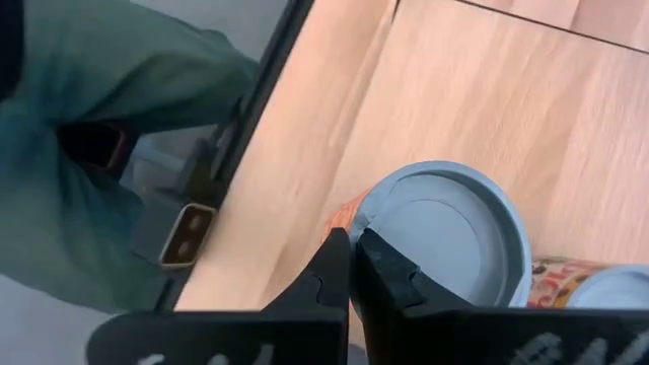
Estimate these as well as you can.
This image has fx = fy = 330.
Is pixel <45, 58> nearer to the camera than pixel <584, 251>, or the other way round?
The nearer one is pixel <584, 251>.

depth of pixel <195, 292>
24.4 centimetres from the camera.

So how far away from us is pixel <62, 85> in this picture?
About 44.3 centimetres.

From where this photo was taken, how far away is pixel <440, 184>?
Somewhere near 12.1 centimetres.

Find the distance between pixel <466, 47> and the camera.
Approximately 20.9 centimetres.

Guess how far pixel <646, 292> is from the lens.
Maybe 13.4 centimetres.

